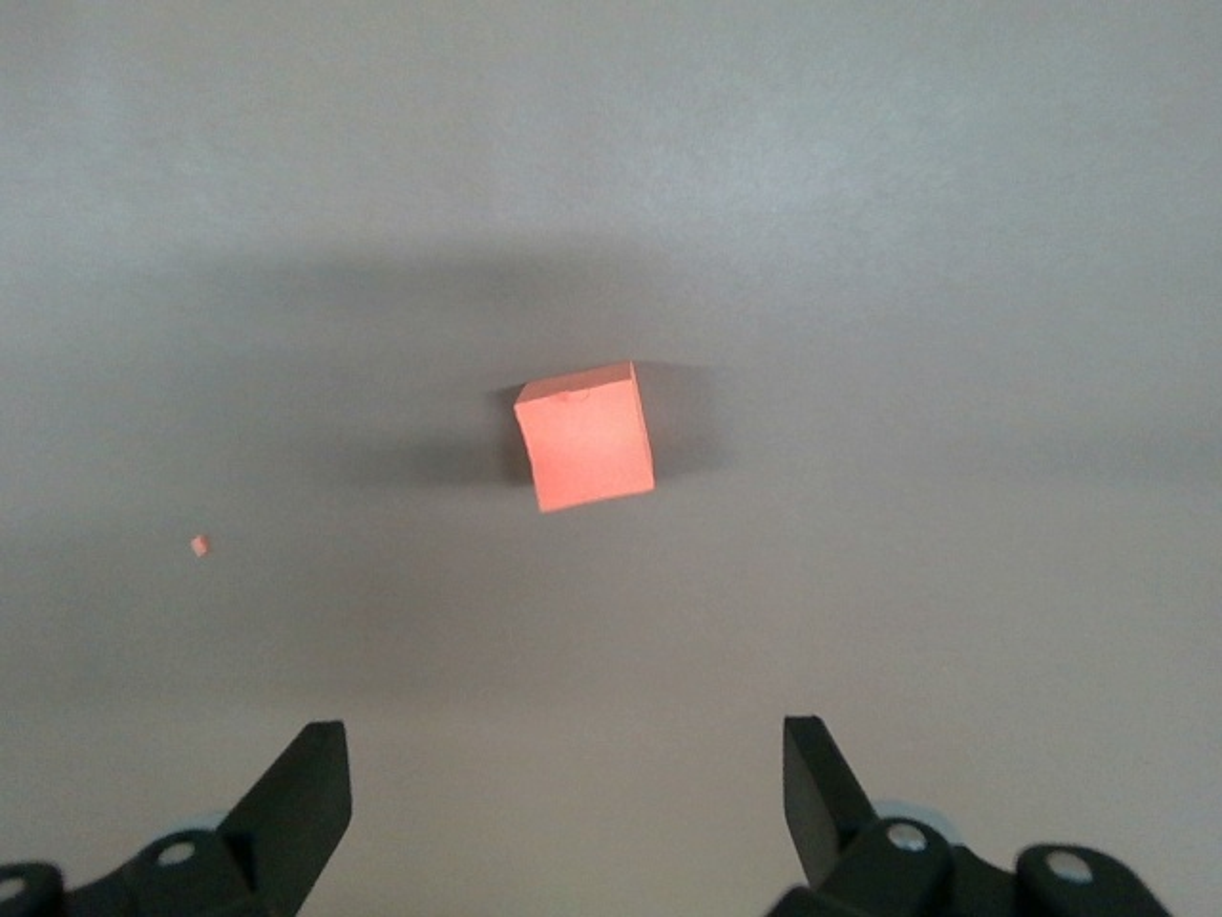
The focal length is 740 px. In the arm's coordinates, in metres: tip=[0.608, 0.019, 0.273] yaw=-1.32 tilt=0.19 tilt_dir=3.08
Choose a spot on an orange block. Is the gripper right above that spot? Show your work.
Orange block: pixel (583, 419)
Going straight down, the gripper lands at: (614, 450)
Error right in the picture ≈ -0.015 m
Error up in the picture ≈ 0.016 m
Picture right, in the arm's axes = (cos(yaw), sin(yaw)) = (cos(-1.32), sin(-1.32)) = (0.248, -0.969)
Picture up, in the arm's axes = (-sin(yaw), cos(yaw)) = (0.969, 0.248)
Move = error right × picture right + error up × picture up = -0.015 × (0.248, -0.969) + 0.016 × (0.969, 0.248) = (0.012, 0.019) m
Goal = tip + move = (0.608, 0.019) + (0.012, 0.019) = (0.620, 0.038) m
Length of the move = √(0.012² + 0.019²) = 0.022 m
Lined up (within 0.02 m)? 0.022 ≥ 0.02, so no
